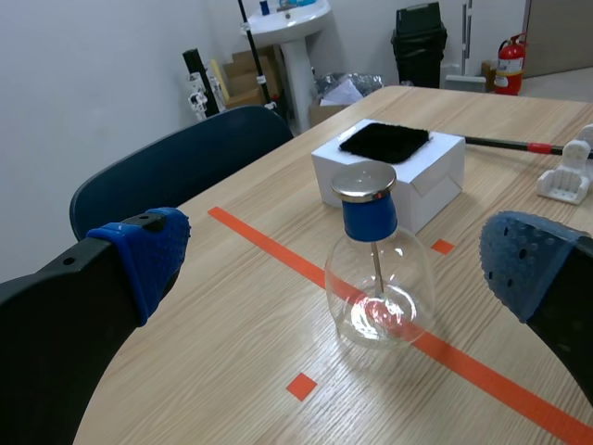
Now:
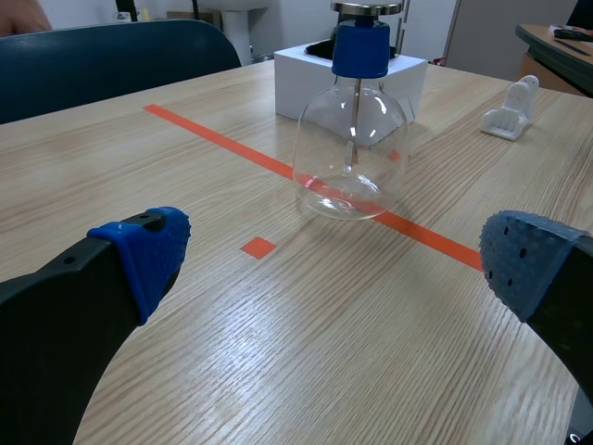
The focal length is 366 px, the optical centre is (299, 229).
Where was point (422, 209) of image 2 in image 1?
[461, 325]
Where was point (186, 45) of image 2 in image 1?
[241, 133]
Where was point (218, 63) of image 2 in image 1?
[271, 143]
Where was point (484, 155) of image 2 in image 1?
hidden
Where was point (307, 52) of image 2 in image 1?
[340, 149]
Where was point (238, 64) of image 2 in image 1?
[290, 136]
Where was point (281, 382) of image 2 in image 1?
out of view
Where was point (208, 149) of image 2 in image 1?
[261, 261]
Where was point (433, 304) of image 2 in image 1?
out of view
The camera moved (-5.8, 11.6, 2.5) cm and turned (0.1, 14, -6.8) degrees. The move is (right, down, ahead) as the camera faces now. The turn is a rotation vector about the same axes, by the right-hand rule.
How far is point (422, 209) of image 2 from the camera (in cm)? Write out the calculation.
Same point in image 1: (461, 325)
Lens distortion: small
Without the rotation = (461, 325) rotated by (-0.1, -14, 6.8) degrees = (352, 331)
Shift in y = 331 - 209 = 122 px
Pixels from centre = 331 - 229 = 102 px
Depth = (focal length × move down - pixels from centre × move ahead) / shift = (366 × 11.6 - 102 × 2.5) / 122 = (4245.6 - 255) / 122 = 3990.6 / 122 = 32.7 cm
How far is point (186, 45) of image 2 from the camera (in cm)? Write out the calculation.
Same point in image 1: (241, 133)
Lens distortion: small
Without the rotation = (241, 133) rotated by (-0.1, -14, 6.8) degrees = (157, 115)
Shift in y = 115 - 45 = 70 px
Pixels from centre = 115 - 229 = -114 px
Depth = (focal length × move down - pixels from centre × move ahead) / shift = (366 × 11.6 - (-114) × 2.5) / 70 = (4245.6 - (-285)) / 70 = 4530.6 / 70 = 64.7 cm
